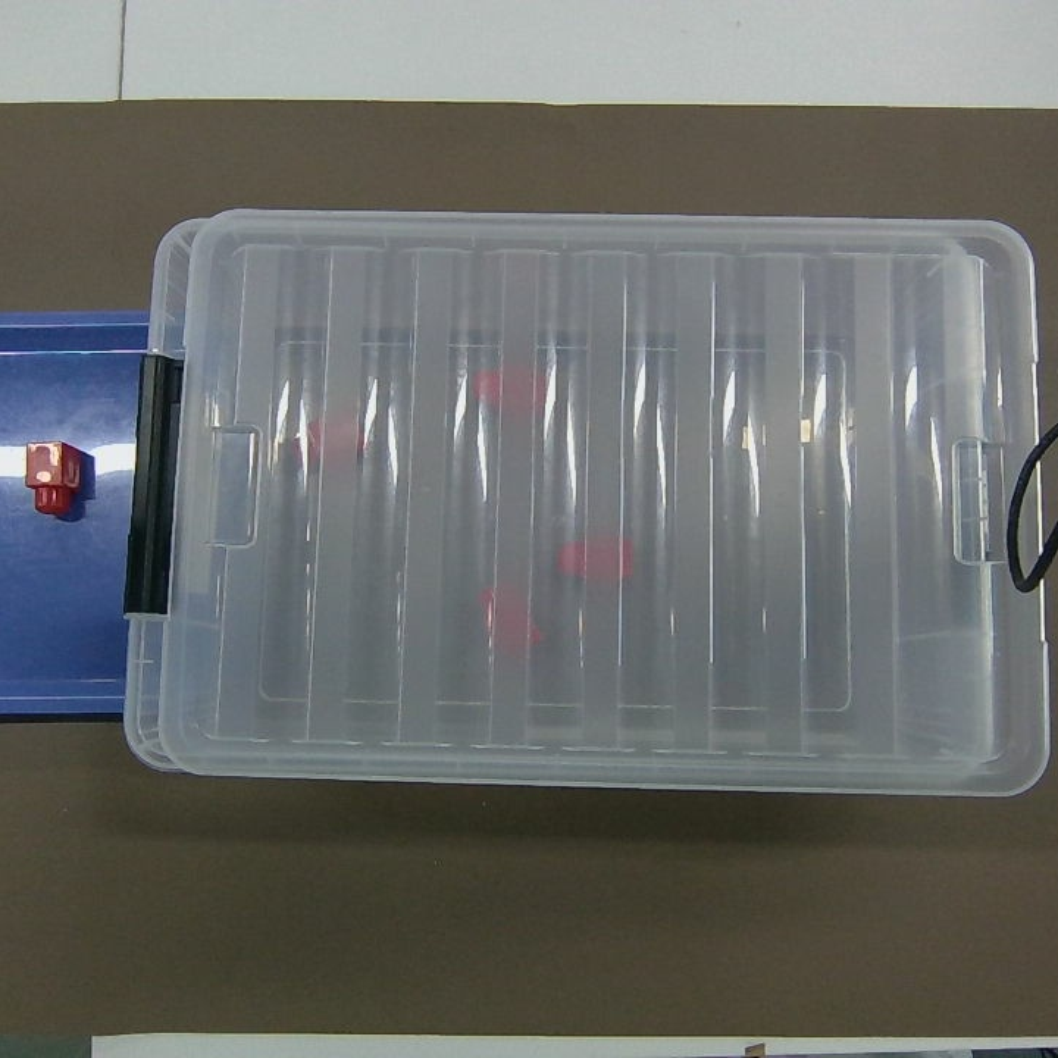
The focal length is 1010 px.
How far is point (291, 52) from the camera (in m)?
0.91
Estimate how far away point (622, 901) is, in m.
0.82
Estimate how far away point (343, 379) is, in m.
0.70
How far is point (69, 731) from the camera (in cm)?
83.4
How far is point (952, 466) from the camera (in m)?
0.68
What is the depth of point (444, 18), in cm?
91.5
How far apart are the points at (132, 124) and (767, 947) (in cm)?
88.9
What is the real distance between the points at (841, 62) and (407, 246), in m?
0.47
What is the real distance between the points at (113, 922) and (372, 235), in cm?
58.1
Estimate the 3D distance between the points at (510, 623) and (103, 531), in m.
0.39
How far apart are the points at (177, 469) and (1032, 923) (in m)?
0.75
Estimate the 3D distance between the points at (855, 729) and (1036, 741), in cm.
11.4
